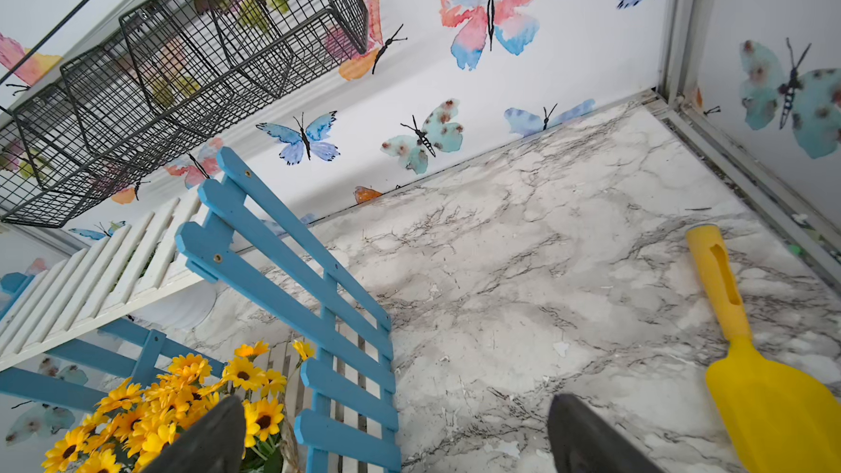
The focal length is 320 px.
the yellow trowel seen at x=758, y=419 up/down offset (gripper frame)	down: 12.8 cm
the yellow trowel seen at x=758, y=419 left-right relation to gripper	right
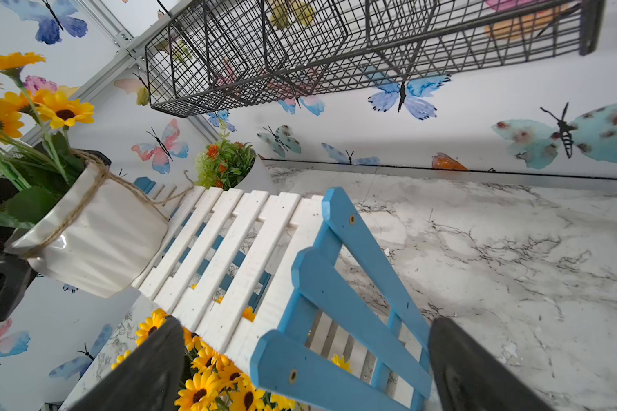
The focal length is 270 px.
the top-tier sunflower pot seen at x=96, y=233 left-right relation to gripper	left
